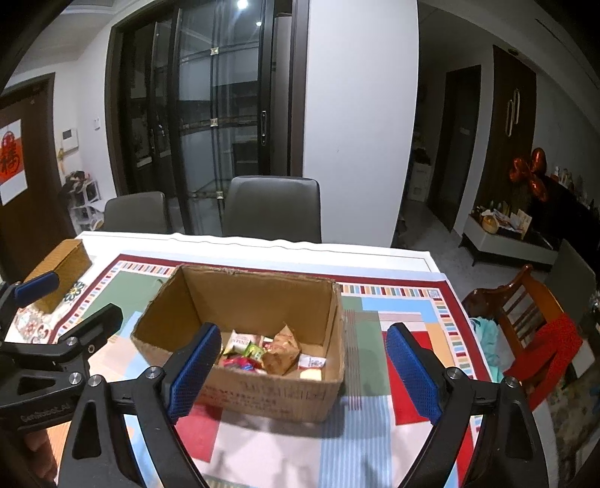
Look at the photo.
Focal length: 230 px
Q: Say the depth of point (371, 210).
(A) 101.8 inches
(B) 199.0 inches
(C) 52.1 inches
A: (C) 52.1 inches
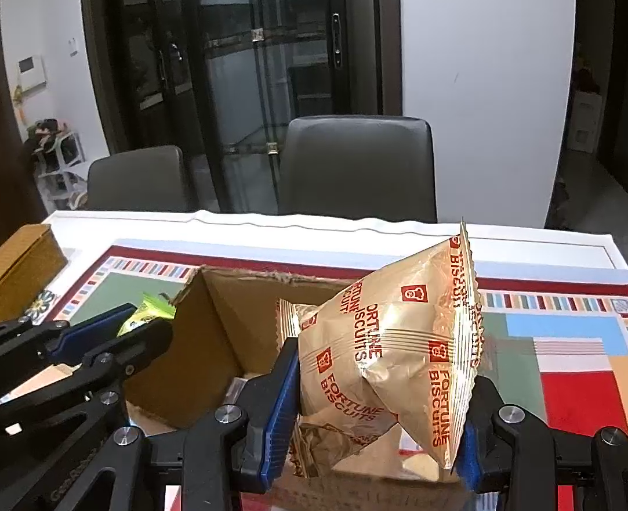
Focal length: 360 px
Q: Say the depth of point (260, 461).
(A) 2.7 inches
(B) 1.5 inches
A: (A) 2.7 inches
